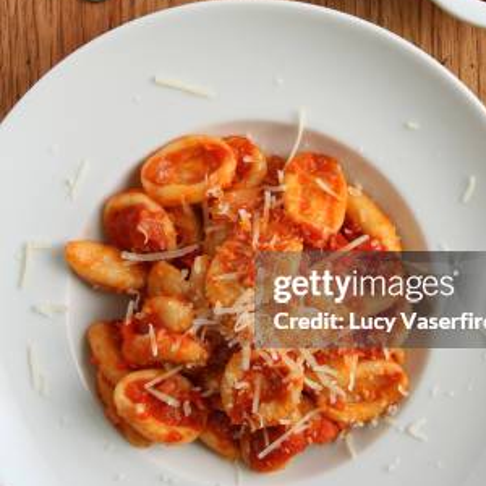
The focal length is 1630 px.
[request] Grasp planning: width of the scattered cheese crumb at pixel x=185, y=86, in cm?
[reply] Maybe 0.4 cm.
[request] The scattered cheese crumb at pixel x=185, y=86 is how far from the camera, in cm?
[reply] It's 66.9 cm away.
